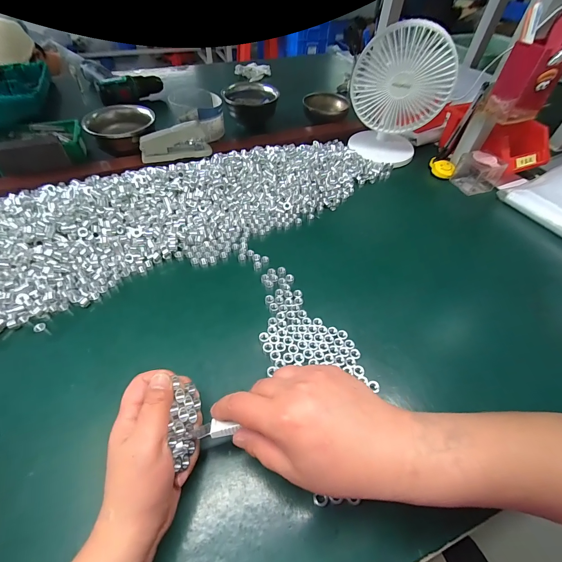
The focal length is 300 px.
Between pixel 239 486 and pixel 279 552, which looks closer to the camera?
pixel 279 552

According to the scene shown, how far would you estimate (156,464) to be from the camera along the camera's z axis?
20.6cm

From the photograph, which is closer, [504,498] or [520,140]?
[504,498]

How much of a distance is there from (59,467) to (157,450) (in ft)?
0.442

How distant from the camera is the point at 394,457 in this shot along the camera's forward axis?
183mm

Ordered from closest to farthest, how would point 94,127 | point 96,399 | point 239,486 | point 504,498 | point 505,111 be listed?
point 504,498 < point 239,486 < point 96,399 < point 505,111 < point 94,127

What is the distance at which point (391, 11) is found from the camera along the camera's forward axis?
655mm

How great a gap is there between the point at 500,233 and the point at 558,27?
1.003ft

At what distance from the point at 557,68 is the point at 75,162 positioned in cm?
80.0

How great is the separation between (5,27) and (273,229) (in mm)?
1386

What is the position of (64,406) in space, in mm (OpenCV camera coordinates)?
(-217, 126, 300)

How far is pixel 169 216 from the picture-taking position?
0.450m

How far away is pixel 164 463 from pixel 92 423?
131 mm

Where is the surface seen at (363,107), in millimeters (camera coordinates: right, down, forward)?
(158, -332, 572)

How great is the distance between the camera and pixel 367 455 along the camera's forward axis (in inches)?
7.14

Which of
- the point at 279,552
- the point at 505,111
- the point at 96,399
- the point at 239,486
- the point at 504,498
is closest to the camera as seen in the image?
the point at 504,498

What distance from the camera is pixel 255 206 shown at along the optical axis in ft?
1.629

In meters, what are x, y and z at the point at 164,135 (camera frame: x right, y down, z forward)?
(-0.209, -0.262, 0.537)

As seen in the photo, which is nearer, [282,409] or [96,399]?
[282,409]

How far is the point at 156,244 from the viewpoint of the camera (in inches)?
16.94

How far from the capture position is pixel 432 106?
540 mm

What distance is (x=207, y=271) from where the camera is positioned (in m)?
0.423

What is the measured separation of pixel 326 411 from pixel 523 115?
0.603 meters
